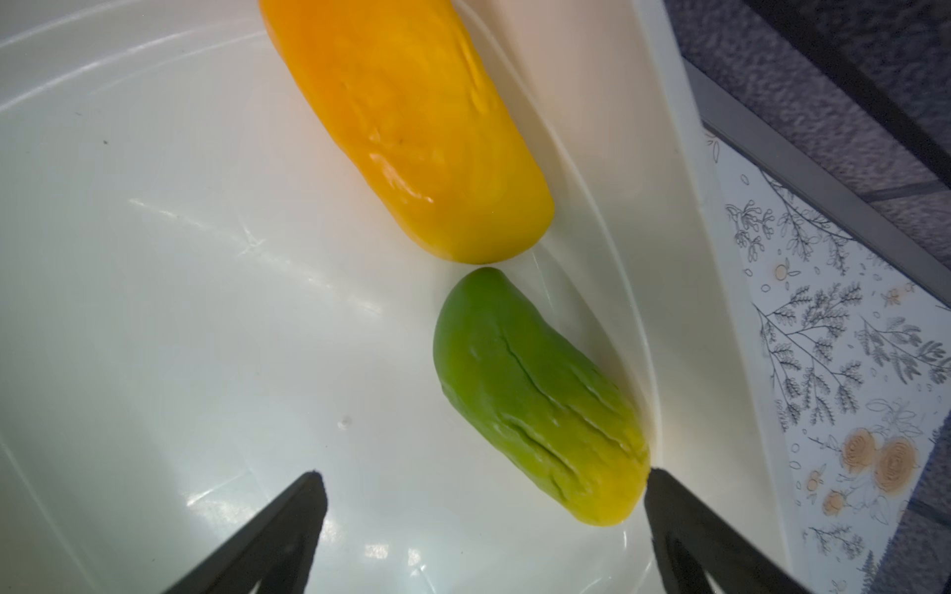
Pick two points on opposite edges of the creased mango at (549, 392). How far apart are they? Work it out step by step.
Physical size ~ 4.7 cm
Edges: (495, 448), (585, 356)
Size in pixels = sqrt((585 - 495)**2 + (448 - 356)**2) = 129 px
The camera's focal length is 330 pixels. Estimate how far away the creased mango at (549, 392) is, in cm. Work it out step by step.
Distance from the camera = focal length * physical size / size in pixels = 330 * 4.7 / 129 = 12.0 cm
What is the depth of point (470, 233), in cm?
11.7
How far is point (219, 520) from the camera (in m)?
0.145
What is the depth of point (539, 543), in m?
0.177
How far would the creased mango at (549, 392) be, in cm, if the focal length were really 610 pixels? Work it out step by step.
Distance from the camera = focal length * physical size / size in pixels = 610 * 4.7 / 129 = 22.2 cm
